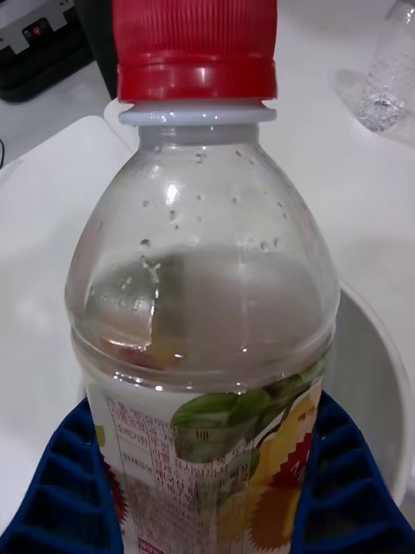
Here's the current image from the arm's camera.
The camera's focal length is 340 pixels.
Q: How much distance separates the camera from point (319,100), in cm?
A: ~57.9 centimetres
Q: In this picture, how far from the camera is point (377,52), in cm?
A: ~46.4 centimetres
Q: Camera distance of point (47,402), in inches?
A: ~18.0 inches
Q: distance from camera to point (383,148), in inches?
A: ~20.5 inches
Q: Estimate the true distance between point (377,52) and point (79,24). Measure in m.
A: ~1.918 metres
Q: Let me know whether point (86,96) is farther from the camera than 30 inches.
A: yes
